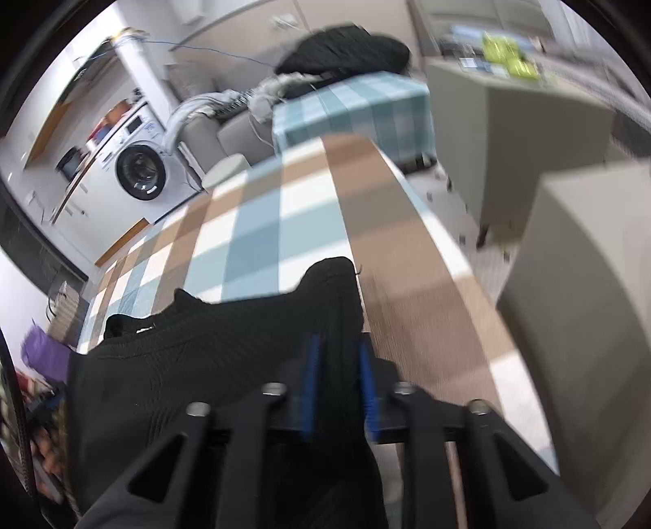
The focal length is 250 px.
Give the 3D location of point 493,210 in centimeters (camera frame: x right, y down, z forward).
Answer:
(39.7, -17.9, 52.2)

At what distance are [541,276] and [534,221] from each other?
47 mm

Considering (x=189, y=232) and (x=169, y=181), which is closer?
(x=189, y=232)

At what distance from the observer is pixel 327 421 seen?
0.108 metres

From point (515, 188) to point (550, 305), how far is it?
465 millimetres

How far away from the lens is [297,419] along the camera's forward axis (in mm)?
67

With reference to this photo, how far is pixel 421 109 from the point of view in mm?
696

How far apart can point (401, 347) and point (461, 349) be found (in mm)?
39

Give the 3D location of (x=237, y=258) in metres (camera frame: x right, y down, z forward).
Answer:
(-0.107, -0.025, 0.254)

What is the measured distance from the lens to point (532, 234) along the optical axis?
155 mm

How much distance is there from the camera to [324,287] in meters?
0.174

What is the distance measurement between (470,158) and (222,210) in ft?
1.823

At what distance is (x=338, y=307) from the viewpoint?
0.156m

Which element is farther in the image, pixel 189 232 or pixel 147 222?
pixel 147 222

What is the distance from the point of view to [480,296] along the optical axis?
0.150 meters

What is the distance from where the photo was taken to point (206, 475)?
48 mm

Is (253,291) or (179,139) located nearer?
(253,291)

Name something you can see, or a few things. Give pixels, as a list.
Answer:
- grey seat (582,305)
